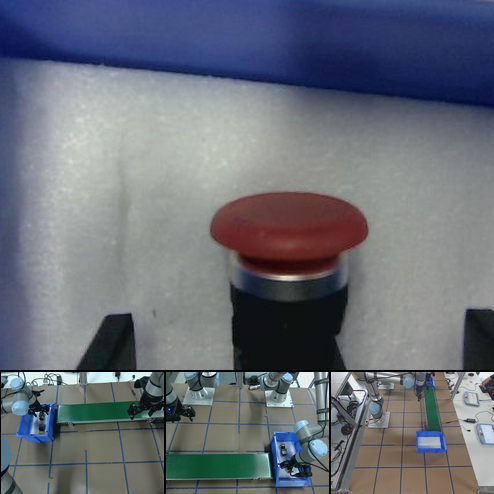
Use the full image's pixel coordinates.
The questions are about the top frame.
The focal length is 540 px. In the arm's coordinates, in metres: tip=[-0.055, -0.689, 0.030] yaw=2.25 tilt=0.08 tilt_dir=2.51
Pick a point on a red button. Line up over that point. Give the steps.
Red button: pixel (289, 225)
Where the gripper would land: (295, 325)
Gap right in the picture ≈ -0.005 m
Gap up in the picture ≈ 0.037 m
Picture right, in the arm's axes = (cos(yaw), sin(yaw)) = (cos(2.25), sin(2.25)) = (-0.628, 0.778)
Picture up, in the arm's axes = (-sin(yaw), cos(yaw)) = (-0.778, -0.628)
Move = gap right × picture right + gap up × picture up = -0.005 × (-0.628, 0.778) + 0.037 × (-0.778, -0.628) = (-0.026, -0.027) m
Goal = tip + move = (-0.055, -0.689) + (-0.026, -0.027) = (-0.081, -0.716) m
Distance to move = √((-0.026)² + (-0.027)²) = 0.037 m
Lined up before moving (within 0.02 m)? 0.037 ≥ 0.02, so no
